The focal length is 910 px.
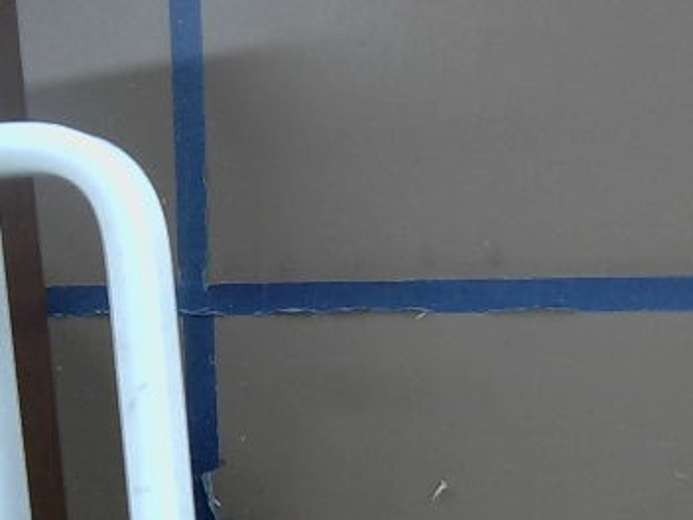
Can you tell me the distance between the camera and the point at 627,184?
26.2 centimetres

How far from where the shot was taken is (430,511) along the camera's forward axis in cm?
27.4

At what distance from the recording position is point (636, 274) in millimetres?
263

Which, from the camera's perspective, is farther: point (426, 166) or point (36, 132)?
point (426, 166)

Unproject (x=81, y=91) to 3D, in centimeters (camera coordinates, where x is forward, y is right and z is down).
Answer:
(28.7, -8.4, -5.3)

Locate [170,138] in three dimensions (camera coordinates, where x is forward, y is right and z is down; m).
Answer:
(0.283, -0.055, -0.038)

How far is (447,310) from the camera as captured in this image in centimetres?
27.1

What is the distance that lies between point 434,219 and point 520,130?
35 millimetres

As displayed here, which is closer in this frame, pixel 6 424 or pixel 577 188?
pixel 6 424

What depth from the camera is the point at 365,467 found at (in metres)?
0.276

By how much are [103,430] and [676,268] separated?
0.181 m

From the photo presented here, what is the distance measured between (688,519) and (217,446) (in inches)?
5.55

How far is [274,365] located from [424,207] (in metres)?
0.066

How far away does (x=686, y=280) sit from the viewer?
0.856 ft

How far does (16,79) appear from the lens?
160mm

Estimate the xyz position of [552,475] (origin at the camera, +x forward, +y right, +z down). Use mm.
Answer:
(268, 60, 63)

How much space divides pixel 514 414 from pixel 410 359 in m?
0.034

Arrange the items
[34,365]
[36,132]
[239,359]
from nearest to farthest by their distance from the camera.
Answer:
[36,132] → [34,365] → [239,359]

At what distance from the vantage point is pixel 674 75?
260 mm

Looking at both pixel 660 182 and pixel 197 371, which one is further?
pixel 197 371

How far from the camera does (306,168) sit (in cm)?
27.6

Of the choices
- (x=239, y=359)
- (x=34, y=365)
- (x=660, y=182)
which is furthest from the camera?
(x=239, y=359)

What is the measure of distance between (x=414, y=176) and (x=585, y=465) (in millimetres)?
98
